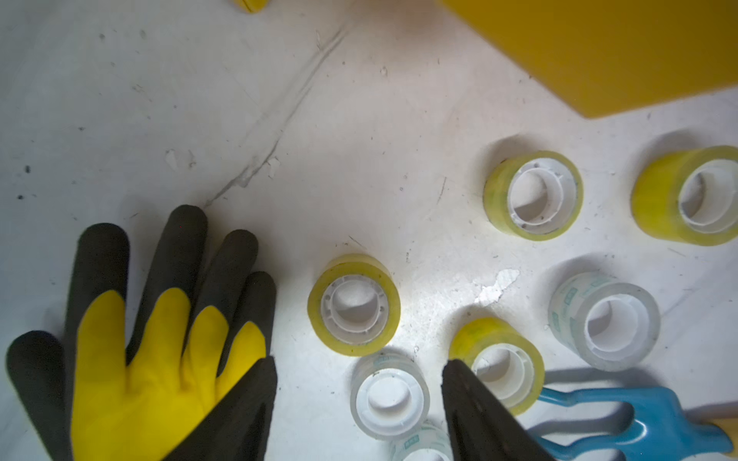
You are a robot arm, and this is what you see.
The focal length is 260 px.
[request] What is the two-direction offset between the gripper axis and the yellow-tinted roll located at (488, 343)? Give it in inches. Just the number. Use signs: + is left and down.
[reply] (-2.6, 1.0)
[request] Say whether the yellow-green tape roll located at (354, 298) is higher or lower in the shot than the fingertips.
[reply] higher
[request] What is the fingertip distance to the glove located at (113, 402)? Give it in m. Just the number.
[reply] 0.125
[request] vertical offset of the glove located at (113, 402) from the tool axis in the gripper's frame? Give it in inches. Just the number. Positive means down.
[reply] 1.5
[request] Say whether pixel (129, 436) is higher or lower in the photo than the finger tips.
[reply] lower
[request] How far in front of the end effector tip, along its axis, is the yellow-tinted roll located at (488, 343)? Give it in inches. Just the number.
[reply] 1.4
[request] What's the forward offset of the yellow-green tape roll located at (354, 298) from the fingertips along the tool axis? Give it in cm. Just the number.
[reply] 5.6
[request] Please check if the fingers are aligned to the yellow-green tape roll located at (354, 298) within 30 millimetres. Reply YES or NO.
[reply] YES
